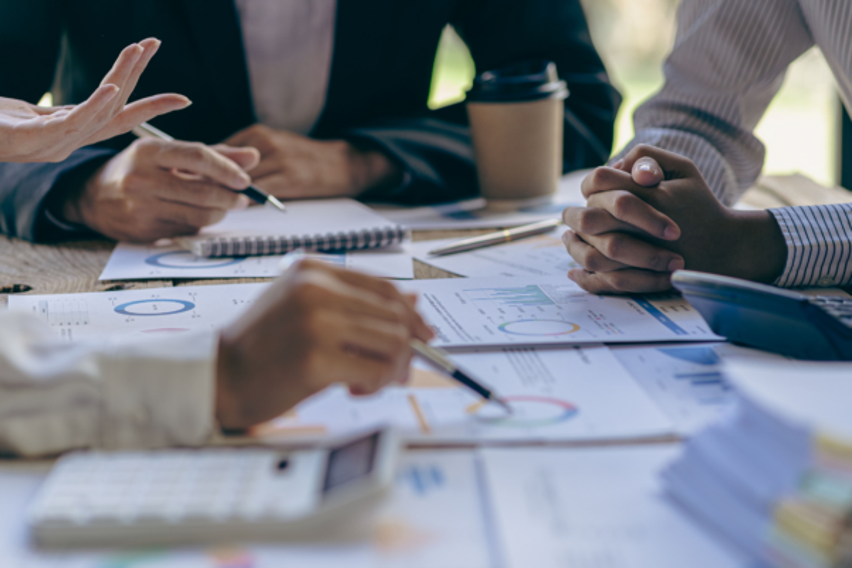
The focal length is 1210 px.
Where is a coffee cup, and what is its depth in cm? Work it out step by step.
Location: (517, 134)
Opposite edges: (516, 208), (520, 64)
Size in pixels = √((520 − 516)² + (208 − 64)²) = 144 px
Actual size ≈ 12.7 cm
Depth = focal length × actual size / size in pixels = 1210 × 12.7 / 144 = 106.7 cm
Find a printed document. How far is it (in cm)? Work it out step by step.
Location: (548, 314)
Opposite edges: (418, 306), (707, 325)
Size in pixels = √((707 − 418)² + (325 − 306)²) = 290 px
Actual size ≈ 19.2 cm
Depth = focal length × actual size / size in pixels = 1210 × 19.2 / 290 = 80.1 cm
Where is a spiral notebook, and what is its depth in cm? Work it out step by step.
Location: (296, 230)
Opposite edges: (179, 242), (403, 227)
Size in pixels = √((403 − 179)² + (242 − 227)²) = 225 px
Actual size ≈ 18.3 cm
Depth = focal length × actual size / size in pixels = 1210 × 18.3 / 225 = 98.4 cm
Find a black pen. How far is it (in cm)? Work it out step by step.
Location: (246, 192)
Opposite edges: (137, 127), (286, 210)
Size in pixels = √((286 − 137)² + (210 − 127)²) = 171 px
Actual size ≈ 14.4 cm
Depth = focal length × actual size / size in pixels = 1210 × 14.4 / 171 = 101.9 cm
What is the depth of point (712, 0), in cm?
107.5
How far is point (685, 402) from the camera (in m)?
0.68
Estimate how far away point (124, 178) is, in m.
0.98
